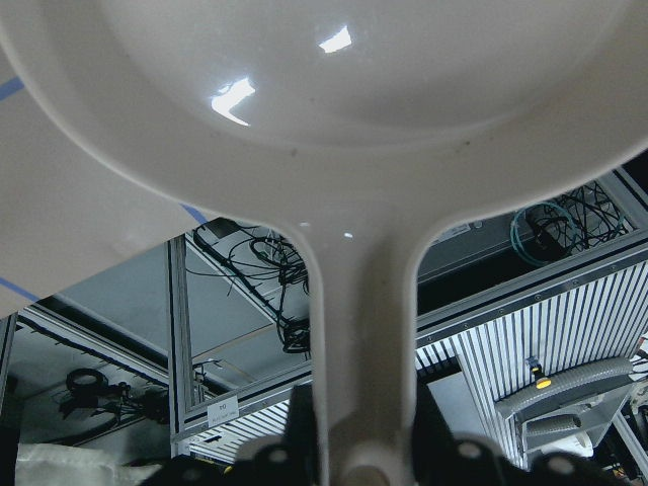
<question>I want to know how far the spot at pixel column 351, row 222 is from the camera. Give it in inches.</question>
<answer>6.0 inches.</answer>
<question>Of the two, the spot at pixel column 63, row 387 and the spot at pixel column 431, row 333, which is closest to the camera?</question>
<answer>The spot at pixel column 431, row 333.</answer>
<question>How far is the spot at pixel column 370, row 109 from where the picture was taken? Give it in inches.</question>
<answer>7.6 inches.</answer>
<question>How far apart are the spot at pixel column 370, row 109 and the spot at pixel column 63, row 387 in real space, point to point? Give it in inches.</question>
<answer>93.3 inches.</answer>
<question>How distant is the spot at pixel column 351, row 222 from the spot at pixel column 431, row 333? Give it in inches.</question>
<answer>36.3 inches.</answer>
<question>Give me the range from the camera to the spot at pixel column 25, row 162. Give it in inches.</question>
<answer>16.8 inches.</answer>
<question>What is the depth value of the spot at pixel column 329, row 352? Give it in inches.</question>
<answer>5.5 inches.</answer>
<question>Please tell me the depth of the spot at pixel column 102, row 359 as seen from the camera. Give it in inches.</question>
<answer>80.3 inches.</answer>
